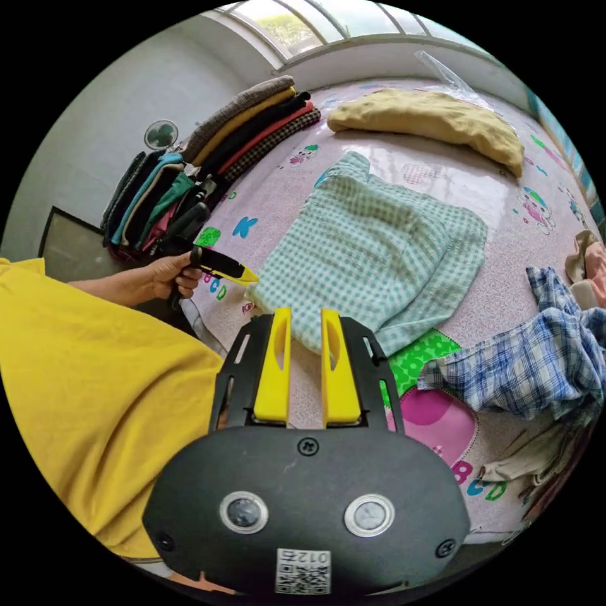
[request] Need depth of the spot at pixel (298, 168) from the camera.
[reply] roughly 18.5 in
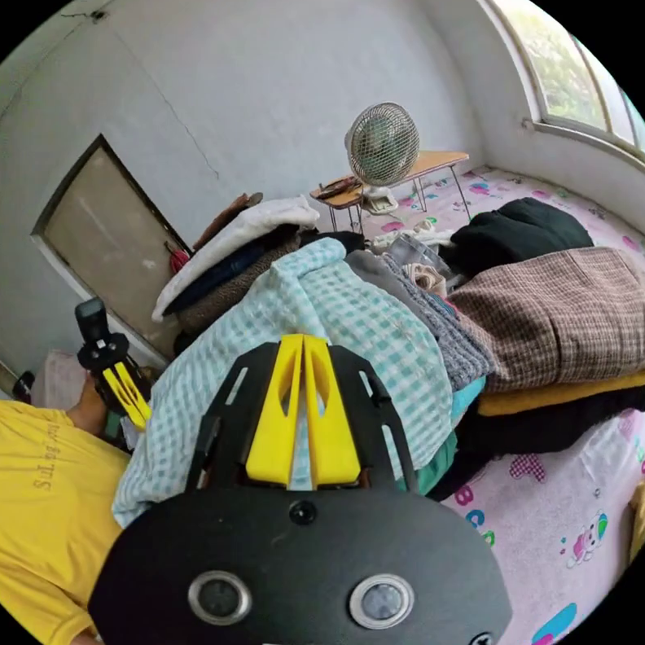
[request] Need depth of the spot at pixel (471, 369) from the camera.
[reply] roughly 6.9 in
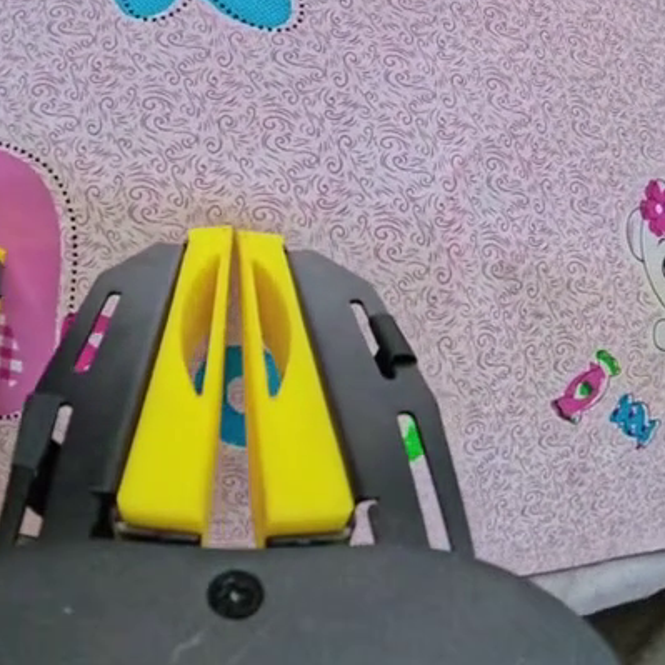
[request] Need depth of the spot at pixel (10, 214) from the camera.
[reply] roughly 6.3 in
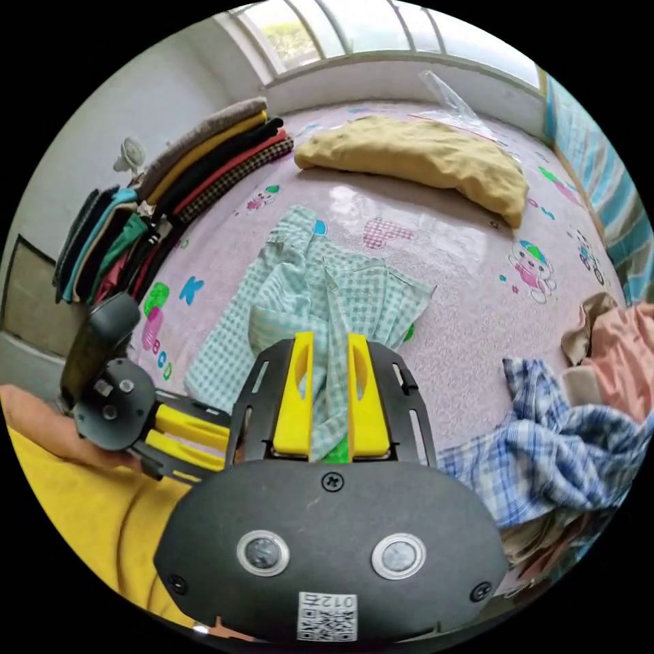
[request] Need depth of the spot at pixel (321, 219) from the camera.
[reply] roughly 15.0 in
